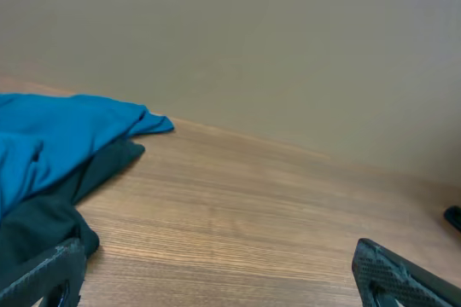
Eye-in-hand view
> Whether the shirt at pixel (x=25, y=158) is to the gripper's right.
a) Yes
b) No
b)
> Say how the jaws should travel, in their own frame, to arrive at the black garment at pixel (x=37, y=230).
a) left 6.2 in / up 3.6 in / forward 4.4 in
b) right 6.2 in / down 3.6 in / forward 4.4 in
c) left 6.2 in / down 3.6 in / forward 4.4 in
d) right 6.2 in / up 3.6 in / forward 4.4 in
c)
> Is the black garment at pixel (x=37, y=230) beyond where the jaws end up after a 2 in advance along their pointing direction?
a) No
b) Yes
b)
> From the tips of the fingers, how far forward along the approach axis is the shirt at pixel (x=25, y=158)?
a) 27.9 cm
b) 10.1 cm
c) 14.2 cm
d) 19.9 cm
d)
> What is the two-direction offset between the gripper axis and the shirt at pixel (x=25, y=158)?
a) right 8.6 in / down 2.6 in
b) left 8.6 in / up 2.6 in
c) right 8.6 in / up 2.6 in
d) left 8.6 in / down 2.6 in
d)
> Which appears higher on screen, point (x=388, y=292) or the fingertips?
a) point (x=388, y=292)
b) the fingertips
b)
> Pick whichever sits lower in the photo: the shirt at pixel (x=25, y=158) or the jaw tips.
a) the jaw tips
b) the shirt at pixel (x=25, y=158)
a)
